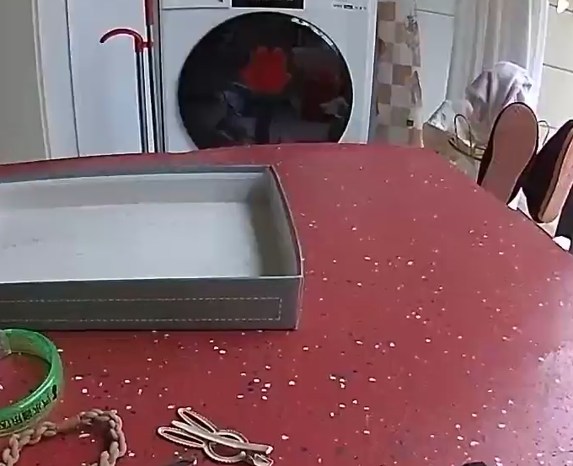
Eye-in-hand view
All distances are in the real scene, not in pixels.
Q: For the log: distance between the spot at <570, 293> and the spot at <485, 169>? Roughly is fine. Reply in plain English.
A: Approximately 73 centimeters.
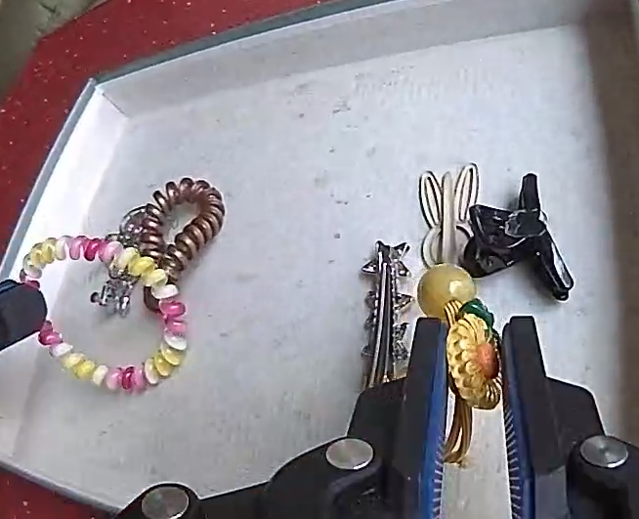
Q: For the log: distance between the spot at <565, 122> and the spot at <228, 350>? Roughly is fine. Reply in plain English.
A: Approximately 15 centimeters.
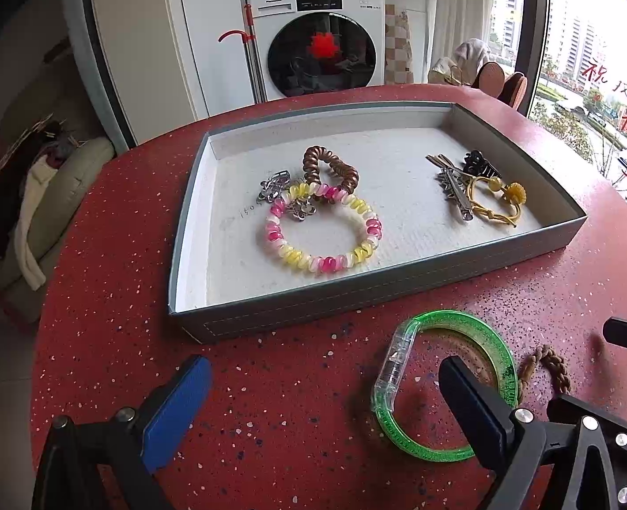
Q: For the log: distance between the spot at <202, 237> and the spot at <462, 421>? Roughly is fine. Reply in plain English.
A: Approximately 18 centimeters.
